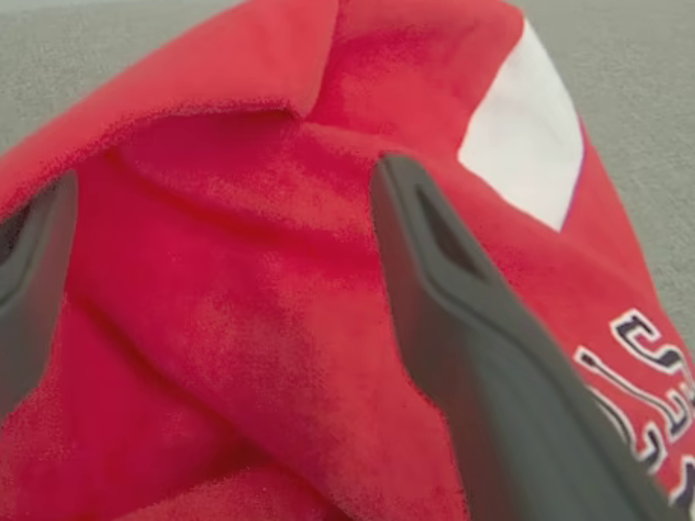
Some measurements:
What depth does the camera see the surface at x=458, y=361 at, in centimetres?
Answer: 8.8 centimetres
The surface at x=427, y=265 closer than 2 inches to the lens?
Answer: No
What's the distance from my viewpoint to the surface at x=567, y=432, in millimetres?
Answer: 77 millimetres
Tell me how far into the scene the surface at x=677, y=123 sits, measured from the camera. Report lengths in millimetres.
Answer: 452 millimetres
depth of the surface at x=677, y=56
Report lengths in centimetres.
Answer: 50.9 centimetres
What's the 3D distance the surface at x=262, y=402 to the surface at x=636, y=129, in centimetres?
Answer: 35.1 centimetres
